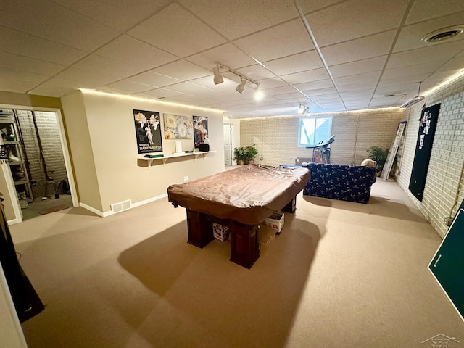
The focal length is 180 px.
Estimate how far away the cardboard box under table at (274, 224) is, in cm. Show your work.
Edge pixels: (276, 212), (277, 234)
Physical size: about 32.8 cm
Size in the image = sqrt((277 - 276)^2 + (234 - 212)^2) = 22 px
Distance = focal length * physical size / size in the image = 180 * 32.8 / 22 = 268.4 cm
